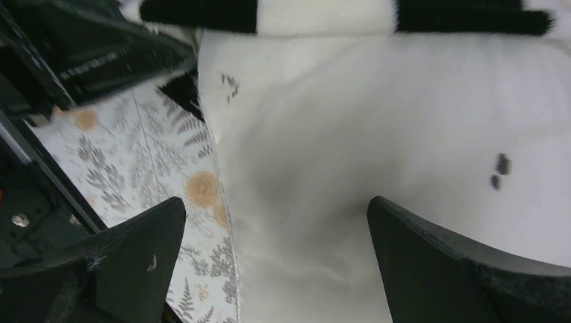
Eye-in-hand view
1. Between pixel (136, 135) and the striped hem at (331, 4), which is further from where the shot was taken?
pixel (136, 135)
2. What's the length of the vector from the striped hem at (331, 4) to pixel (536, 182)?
5.2 inches
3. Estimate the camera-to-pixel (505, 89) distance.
6.3 inches
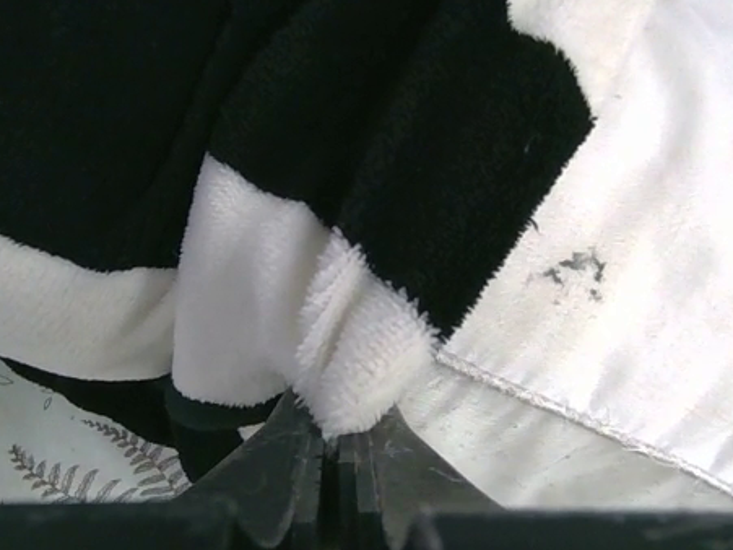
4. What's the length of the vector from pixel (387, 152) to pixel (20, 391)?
8.9 inches
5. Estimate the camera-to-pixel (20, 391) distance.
11.0 inches
